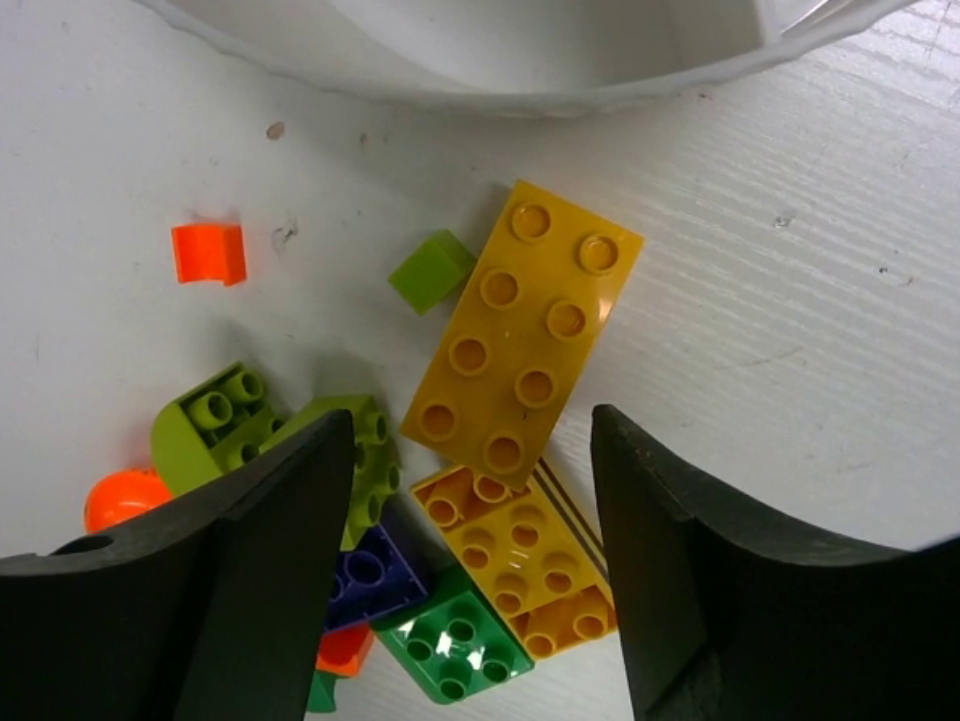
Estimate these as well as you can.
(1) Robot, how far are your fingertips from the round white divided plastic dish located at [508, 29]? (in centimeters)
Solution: 9.1 centimeters
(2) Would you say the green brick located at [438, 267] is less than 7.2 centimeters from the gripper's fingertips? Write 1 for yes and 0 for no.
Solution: 1
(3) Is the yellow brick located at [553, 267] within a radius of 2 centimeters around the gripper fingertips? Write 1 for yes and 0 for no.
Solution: 0
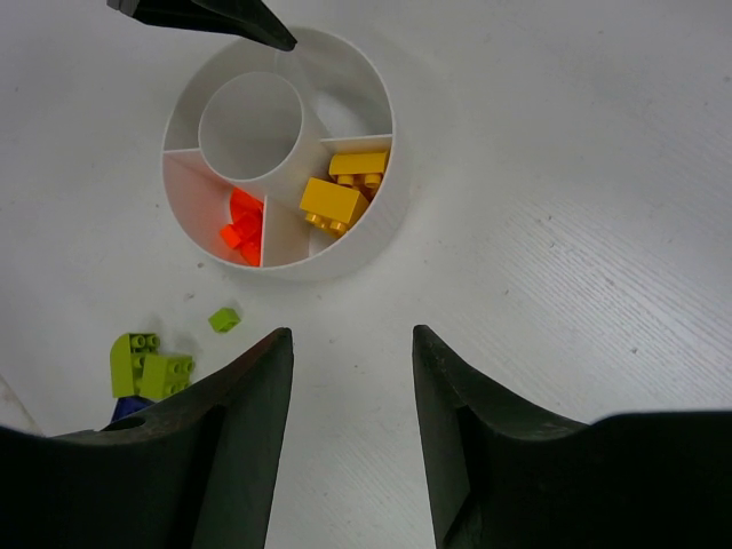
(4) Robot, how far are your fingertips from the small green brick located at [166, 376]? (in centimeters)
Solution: 23.3 centimeters
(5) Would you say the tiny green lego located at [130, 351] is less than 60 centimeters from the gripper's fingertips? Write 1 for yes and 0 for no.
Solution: 1
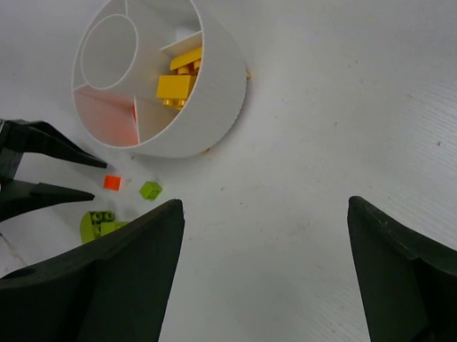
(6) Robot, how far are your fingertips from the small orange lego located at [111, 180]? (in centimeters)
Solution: 32.8 centimeters
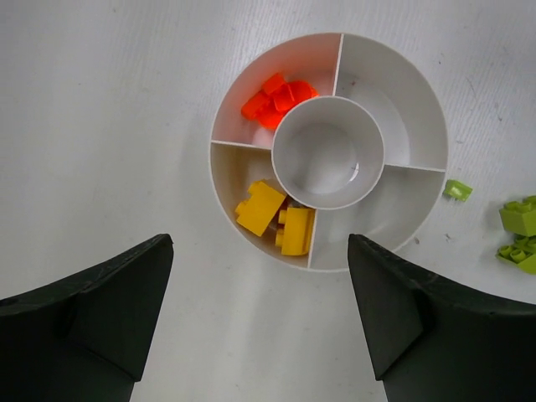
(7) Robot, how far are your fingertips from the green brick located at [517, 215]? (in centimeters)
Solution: 23.1 centimeters
